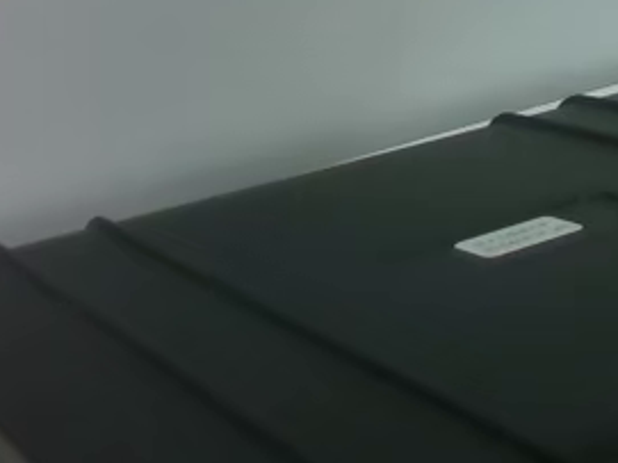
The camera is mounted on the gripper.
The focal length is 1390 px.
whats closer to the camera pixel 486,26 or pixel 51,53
pixel 51,53
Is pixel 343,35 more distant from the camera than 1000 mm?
nope
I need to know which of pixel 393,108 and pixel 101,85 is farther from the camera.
pixel 393,108
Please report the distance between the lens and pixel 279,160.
587 mm
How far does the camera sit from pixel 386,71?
575 mm
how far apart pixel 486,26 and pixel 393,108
53 mm
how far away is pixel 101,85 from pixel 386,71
127 mm
